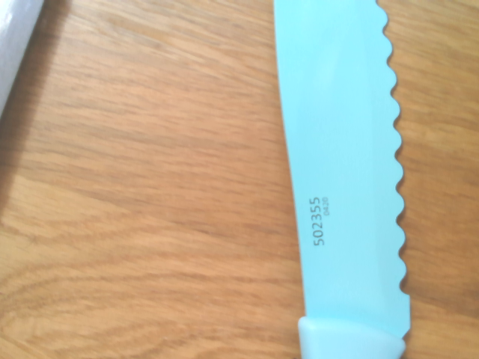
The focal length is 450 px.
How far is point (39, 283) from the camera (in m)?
0.143
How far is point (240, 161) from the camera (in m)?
0.145
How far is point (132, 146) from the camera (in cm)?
14.4
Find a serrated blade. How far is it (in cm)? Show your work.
Pixel: (345, 149)
Edges: (292, 182), (402, 174)
Apparent size = √((402 − 292)² + (182 − 174)²) = 110 px
Actual size ≈ 3.5 cm
Distance = focal length × actual size ÷ apparent size = 450 × 3.5 ÷ 110 = 14.3 cm
